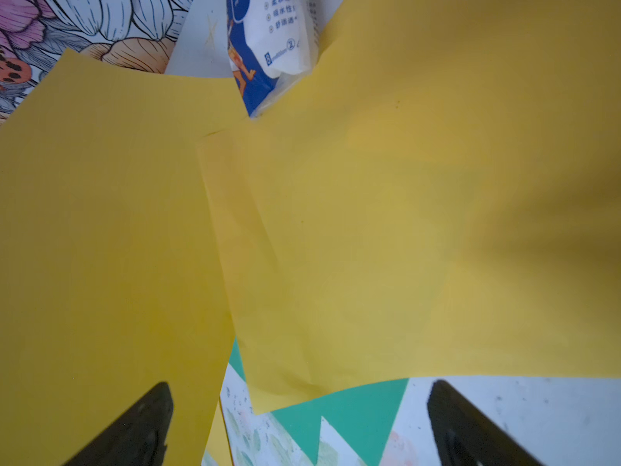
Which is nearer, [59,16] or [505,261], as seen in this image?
[505,261]

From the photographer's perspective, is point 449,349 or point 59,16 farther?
point 59,16

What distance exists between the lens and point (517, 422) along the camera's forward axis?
0.130m

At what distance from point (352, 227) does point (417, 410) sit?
0.119 m

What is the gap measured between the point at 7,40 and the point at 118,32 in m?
0.113

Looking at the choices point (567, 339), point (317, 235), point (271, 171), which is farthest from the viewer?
point (271, 171)

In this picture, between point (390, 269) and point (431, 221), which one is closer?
point (431, 221)

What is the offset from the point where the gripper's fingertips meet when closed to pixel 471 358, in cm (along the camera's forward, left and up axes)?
(4.9, -9.0, -0.9)

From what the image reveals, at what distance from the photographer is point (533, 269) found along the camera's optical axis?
11.9 cm

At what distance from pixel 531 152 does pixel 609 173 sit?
0.079 feet

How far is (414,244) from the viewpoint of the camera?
0.509ft

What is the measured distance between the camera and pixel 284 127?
0.717 feet

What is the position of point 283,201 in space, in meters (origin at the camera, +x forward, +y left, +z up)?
(0.231, 0.024, 0.025)

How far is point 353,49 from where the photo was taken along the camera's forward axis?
166 mm

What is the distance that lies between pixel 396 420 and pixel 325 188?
163mm

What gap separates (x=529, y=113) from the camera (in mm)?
113

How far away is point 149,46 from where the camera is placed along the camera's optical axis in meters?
0.341

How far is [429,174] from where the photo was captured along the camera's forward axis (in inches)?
5.67

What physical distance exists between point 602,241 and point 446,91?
0.086 m

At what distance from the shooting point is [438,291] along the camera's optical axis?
14.9 centimetres

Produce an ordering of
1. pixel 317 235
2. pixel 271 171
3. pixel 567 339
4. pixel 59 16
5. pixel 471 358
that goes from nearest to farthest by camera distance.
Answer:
pixel 567 339, pixel 471 358, pixel 317 235, pixel 271 171, pixel 59 16

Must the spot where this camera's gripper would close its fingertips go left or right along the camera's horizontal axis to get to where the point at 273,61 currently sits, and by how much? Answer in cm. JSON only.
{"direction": "left", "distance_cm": 2.3}

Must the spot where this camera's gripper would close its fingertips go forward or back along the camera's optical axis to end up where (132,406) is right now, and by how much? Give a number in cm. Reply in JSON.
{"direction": "back", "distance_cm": 1.8}

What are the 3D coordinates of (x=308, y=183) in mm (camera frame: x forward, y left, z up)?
(208, 2, 36)

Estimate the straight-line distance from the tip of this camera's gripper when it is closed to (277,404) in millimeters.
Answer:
241

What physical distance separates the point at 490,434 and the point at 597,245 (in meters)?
0.085

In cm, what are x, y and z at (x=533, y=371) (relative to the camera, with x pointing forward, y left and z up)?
(12.4, -10.4, -6.0)
